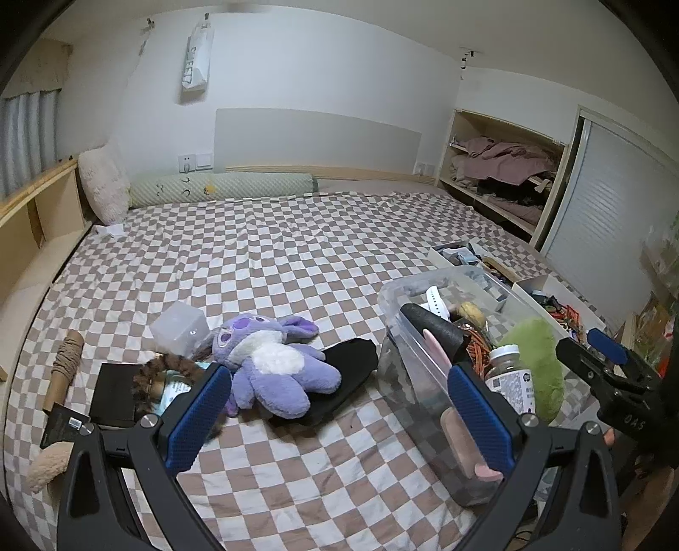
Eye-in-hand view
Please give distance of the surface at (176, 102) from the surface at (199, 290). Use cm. 90.9 cm.
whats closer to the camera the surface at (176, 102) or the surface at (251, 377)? The surface at (251, 377).
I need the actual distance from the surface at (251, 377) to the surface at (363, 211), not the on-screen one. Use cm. 89.9 cm.
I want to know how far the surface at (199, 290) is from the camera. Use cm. 57.6 cm.
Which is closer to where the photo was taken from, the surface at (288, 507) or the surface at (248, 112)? The surface at (288, 507).
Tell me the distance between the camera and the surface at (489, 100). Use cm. 100.3 cm.
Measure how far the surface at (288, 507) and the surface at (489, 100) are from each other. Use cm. 183.5 cm.
